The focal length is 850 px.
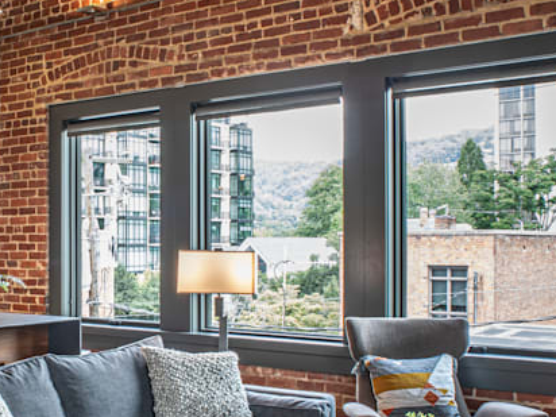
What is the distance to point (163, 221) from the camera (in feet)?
20.7

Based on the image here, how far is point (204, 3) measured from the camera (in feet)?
20.0

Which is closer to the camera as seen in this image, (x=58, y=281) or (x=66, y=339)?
(x=66, y=339)

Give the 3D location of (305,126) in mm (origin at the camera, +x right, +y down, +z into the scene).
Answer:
(170, -547, 5843)

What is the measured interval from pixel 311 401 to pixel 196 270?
1.17 meters

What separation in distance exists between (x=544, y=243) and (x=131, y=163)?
3.15 metres

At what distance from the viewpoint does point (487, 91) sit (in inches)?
206

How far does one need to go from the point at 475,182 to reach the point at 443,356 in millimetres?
1079

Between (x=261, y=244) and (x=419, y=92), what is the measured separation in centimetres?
149

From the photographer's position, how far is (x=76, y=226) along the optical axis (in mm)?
6964

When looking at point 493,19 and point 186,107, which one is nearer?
point 493,19

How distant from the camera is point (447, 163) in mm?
5330

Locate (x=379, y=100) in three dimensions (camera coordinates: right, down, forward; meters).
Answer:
(0.60, -0.65, 5.39)

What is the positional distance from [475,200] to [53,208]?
137 inches

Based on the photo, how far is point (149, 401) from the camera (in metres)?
4.27

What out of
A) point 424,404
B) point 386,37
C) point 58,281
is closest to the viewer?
point 424,404

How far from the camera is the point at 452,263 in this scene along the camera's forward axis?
5286 millimetres

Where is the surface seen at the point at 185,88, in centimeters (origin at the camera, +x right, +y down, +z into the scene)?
(-68, -86, 619)

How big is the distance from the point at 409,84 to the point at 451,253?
3.46 ft

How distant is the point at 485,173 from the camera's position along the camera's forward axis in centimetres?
520

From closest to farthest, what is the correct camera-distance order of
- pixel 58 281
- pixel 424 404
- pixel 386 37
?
pixel 424 404 → pixel 386 37 → pixel 58 281

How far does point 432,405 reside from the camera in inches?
180

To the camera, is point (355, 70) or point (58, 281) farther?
point (58, 281)
